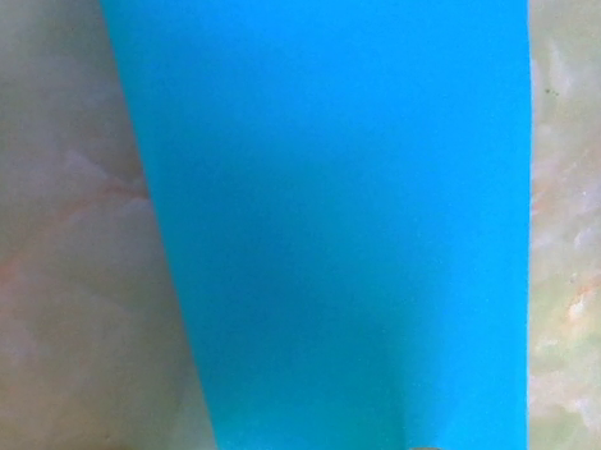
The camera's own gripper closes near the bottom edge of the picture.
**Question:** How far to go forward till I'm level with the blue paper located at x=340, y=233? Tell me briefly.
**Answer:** Something like 2 cm.

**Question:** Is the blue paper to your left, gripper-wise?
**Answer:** nope

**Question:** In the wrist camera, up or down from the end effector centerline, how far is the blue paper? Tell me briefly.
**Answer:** I'd say 3 cm up.

